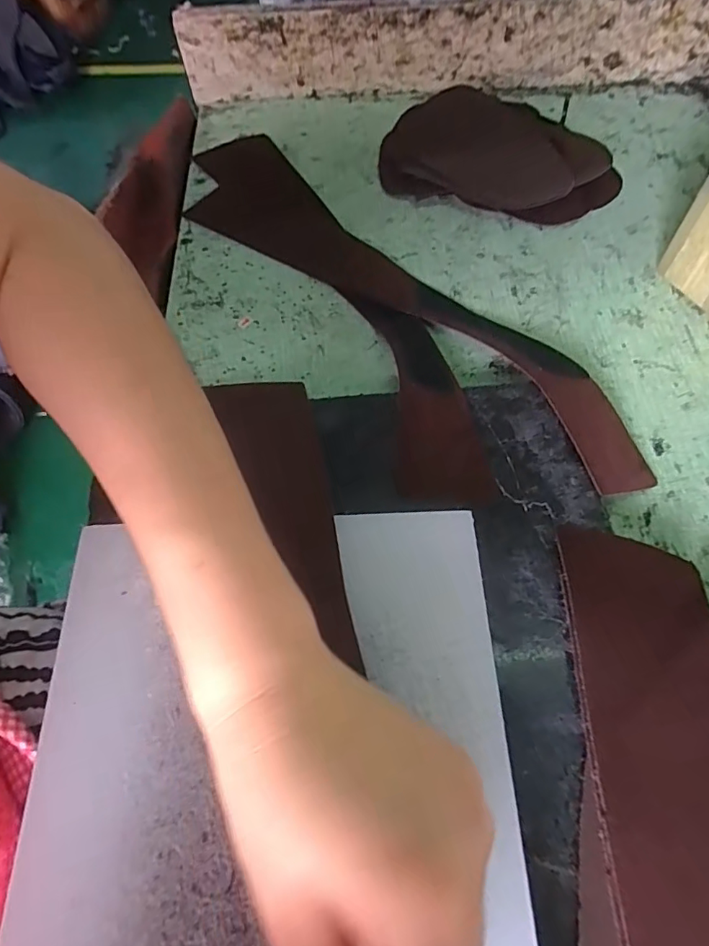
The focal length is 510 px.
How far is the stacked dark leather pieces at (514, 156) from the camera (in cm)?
45.5
